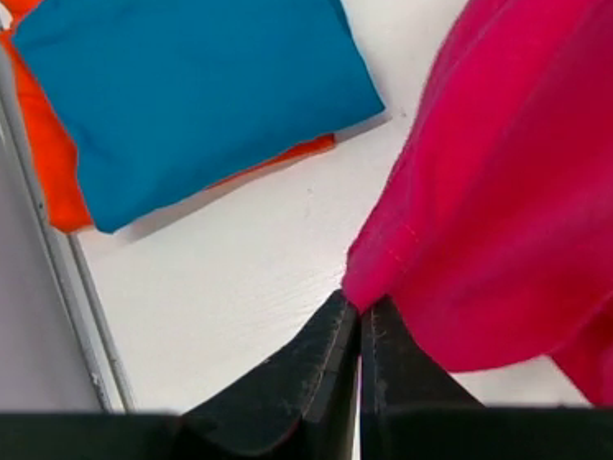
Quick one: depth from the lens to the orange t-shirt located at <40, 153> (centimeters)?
54.5

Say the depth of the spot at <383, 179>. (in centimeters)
49.8

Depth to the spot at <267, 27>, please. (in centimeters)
49.0

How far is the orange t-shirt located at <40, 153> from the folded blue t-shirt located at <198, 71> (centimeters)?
15.2

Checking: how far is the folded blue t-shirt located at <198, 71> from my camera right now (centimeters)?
49.8

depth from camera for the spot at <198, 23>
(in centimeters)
50.6

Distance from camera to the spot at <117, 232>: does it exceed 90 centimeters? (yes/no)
No.

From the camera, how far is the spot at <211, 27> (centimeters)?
50.2

